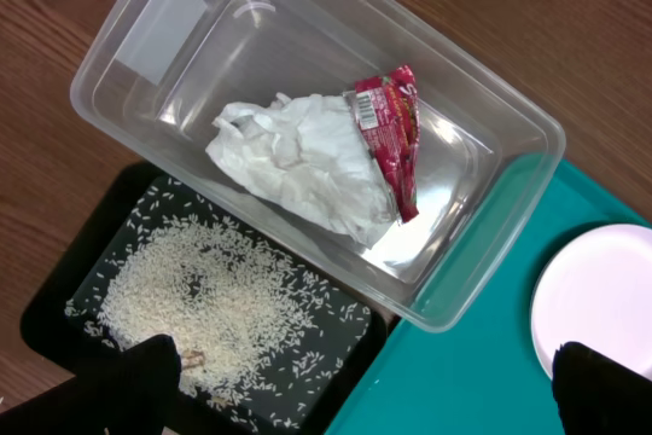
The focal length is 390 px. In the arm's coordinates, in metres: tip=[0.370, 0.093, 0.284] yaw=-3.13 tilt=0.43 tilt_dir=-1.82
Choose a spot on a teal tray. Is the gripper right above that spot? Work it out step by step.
Teal tray: pixel (457, 381)
Spot straight below the gripper: (333, 243)
Error right in the image ≈ 0.127 m
Error up in the image ≈ -0.142 m
Image right, in the arm's axes = (cos(yaw), sin(yaw)) = (cos(-3.13), sin(-3.13)) = (-1.000, -0.012)
Image up, in the arm's axes = (-sin(yaw), cos(yaw)) = (0.012, -1.000)
Move = error right × image right + error up × image up = 0.127 × (-1.000, -0.012) + (-0.142) × (0.012, -1.000) = (-0.129, 0.140) m
Target = tip + move = (0.370, 0.093) + (-0.129, 0.140) = (0.241, 0.233) m
Distance to move = √((-0.129)² + 0.140²) = 0.190 m
Lined up (within 0.02 m)? 0.190 ≥ 0.02, so no
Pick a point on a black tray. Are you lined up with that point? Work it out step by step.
Black tray: pixel (57, 338)
Spot straight below the gripper: (333, 243)
Error right in the image ≈ -0.252 m
Error up in the image ≈ -0.088 m
Image right, in the arm's axes = (cos(yaw), sin(yaw)) = (cos(-3.13), sin(-3.13)) = (-1.000, -0.012)
Image up, in the arm's axes = (-sin(yaw), cos(yaw)) = (0.012, -1.000)
Move = error right × image right + error up × image up = -0.252 × (-1.000, -0.012) + (-0.088) × (0.012, -1.000) = (0.251, 0.091) m
Target = tip + move = (0.370, 0.093) + (0.251, 0.091) = (0.621, 0.184) m
Distance to move = √(0.251² + 0.091²) = 0.267 m
Lined up (within 0.02 m)? 0.267 ≥ 0.02, so no
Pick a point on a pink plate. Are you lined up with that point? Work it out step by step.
Pink plate: pixel (617, 296)
Spot straight below the gripper: (333, 243)
Error right in the image ≈ 0.298 m
Error up in the image ≈ -0.056 m
Image right, in the arm's axes = (cos(yaw), sin(yaw)) = (cos(-3.13), sin(-3.13)) = (-1.000, -0.012)
Image up, in the arm's axes = (-sin(yaw), cos(yaw)) = (0.012, -1.000)
Move = error right × image right + error up × image up = 0.298 × (-1.000, -0.012) + (-0.056) × (0.012, -1.000) = (-0.299, 0.052) m
Target = tip + move = (0.370, 0.093) + (-0.299, 0.052) = (0.071, 0.145) m
Distance to move = √((-0.299)² + 0.052²) = 0.303 m
Lined up (within 0.02 m)? 0.303 ≥ 0.02, so no
